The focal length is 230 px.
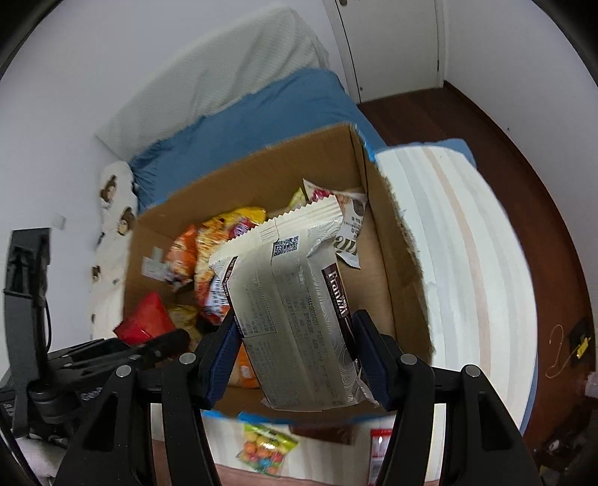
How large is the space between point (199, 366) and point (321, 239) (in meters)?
0.07

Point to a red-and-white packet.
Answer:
(379, 456)

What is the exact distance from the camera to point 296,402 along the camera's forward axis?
0.10m

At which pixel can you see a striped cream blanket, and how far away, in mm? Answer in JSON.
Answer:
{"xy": [460, 239], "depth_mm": 223}

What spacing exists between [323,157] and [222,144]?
0.99 metres

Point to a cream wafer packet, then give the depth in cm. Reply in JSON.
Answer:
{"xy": [299, 310], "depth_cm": 9.5}

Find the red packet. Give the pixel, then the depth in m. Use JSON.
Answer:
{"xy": [144, 322], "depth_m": 0.157}

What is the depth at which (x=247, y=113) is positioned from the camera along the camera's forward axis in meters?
1.05

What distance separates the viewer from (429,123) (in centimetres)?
125.2

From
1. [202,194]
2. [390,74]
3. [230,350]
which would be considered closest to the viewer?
[230,350]

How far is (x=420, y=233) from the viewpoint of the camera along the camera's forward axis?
0.24 m

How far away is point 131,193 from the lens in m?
1.06

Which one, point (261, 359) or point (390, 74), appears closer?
point (261, 359)

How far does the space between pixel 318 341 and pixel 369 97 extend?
196.9 cm

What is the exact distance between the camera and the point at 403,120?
132.5 cm

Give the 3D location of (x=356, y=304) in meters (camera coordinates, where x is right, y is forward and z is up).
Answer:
(0.066, 0.252, -0.056)

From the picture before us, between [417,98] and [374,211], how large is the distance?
1883mm

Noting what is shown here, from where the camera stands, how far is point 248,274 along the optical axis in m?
0.10

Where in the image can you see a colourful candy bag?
(265, 452)

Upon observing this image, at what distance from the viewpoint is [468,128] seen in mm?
1139

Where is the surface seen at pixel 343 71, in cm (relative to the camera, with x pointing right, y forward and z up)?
(31.9, 122.4, 129.8)

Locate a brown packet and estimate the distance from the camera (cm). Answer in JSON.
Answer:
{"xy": [329, 434], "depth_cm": 21.6}

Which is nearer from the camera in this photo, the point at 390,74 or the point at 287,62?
the point at 287,62
